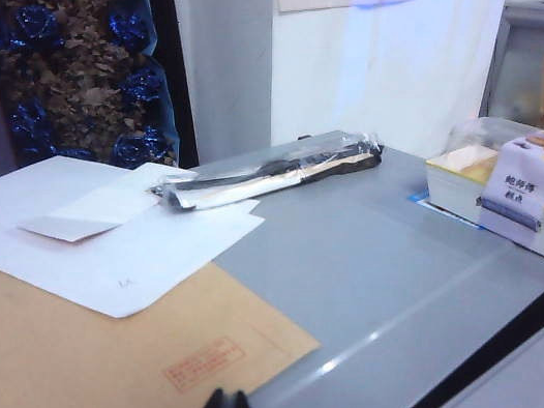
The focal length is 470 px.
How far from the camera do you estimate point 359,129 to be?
2.538 feet

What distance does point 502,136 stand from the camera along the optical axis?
0.332 meters

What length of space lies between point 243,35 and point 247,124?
0.395ft

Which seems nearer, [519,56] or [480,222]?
[480,222]

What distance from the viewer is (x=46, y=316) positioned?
0.801ft

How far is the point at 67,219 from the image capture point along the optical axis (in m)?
0.331

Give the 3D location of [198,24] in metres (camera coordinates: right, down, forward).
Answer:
(-0.109, -0.264, 0.696)

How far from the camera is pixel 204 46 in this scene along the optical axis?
2.296 ft

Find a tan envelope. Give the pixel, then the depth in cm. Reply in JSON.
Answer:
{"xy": [70, 362], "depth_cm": 21.6}

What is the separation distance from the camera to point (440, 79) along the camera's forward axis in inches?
34.53

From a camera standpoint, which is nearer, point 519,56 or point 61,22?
point 61,22

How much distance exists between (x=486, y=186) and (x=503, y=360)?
13.8 cm

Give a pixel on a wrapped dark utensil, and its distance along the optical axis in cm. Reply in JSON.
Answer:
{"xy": [266, 170], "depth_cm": 39.7}

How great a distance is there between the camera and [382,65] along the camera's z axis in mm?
751

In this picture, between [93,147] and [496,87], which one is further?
[496,87]

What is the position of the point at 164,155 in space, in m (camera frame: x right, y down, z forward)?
(-0.134, -0.060, 0.587)

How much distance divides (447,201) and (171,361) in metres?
0.239

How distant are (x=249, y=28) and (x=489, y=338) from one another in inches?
19.61

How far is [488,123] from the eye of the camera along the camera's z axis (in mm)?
354
